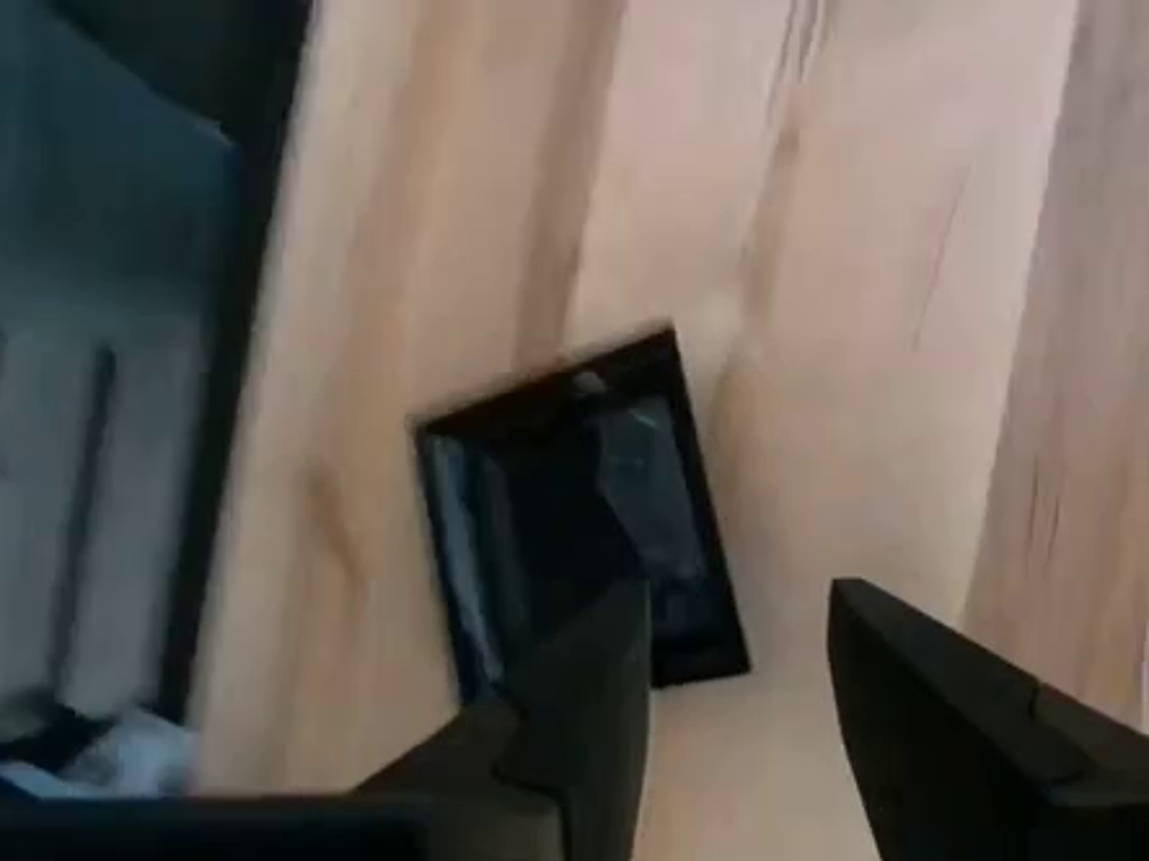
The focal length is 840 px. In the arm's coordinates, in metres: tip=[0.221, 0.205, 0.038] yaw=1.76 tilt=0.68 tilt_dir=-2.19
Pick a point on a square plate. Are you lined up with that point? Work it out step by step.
Square plate: at (578, 505)
Spot straight below the gripper: (857, 597)
Gap right in the picture ~ -0.052 m
Gap up in the picture ~ 0.018 m
Picture right, in the arm's axes = (cos(yaw), sin(yaw)) = (cos(1.76), sin(1.76)) = (-0.188, 0.982)
Picture up, in the arm's axes = (-sin(yaw), cos(yaw)) = (-0.982, -0.188)
Move = gap right * picture right + gap up * picture up = -0.052 * (-0.188, 0.982) + 0.018 * (-0.982, -0.188) = (-0.008, -0.054) m
New position = tip + move = (0.221, 0.205) + (-0.008, -0.054) = (0.213, 0.151) m
Distance to move = sqrt((-0.008)**2 + (-0.054)**2) = 0.055 m
Lined up (within 0.02 m)? 0.055 >= 0.02, so no
